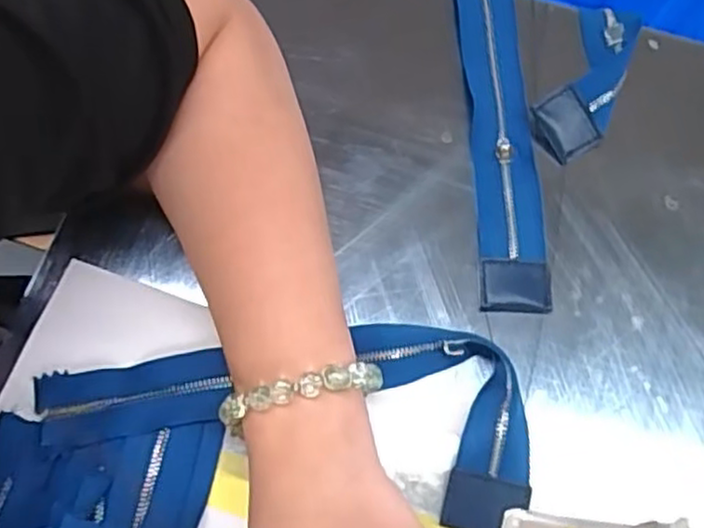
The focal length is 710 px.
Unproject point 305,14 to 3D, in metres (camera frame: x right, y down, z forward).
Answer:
(-0.025, -0.138, 0.381)

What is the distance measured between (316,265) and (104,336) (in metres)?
0.112

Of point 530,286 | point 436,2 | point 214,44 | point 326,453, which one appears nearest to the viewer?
point 326,453

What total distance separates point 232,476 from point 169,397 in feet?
0.149

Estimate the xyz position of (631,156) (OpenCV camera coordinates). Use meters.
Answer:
(0.145, -0.056, 0.363)

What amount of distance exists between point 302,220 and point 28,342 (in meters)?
0.143

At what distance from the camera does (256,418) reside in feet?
0.949

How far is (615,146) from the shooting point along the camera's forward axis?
1.197 ft

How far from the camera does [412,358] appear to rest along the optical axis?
1.087 feet

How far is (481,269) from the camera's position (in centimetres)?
34.9

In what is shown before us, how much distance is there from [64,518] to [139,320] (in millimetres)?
90

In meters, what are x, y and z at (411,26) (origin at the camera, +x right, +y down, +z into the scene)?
(0.033, -0.132, 0.385)

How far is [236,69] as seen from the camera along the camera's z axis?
315 millimetres

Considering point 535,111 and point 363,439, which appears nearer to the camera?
point 363,439

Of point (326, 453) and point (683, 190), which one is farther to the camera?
point (683, 190)

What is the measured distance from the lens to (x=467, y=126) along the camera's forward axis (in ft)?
1.226

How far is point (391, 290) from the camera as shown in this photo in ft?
1.142

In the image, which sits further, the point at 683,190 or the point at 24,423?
the point at 683,190

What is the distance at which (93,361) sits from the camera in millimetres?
334

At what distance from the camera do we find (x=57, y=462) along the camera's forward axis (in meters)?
0.317

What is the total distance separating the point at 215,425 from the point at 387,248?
117 millimetres

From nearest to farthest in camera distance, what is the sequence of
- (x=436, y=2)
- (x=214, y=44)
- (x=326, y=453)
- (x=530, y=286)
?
(x=326, y=453)
(x=214, y=44)
(x=530, y=286)
(x=436, y=2)

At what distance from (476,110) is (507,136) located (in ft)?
0.072
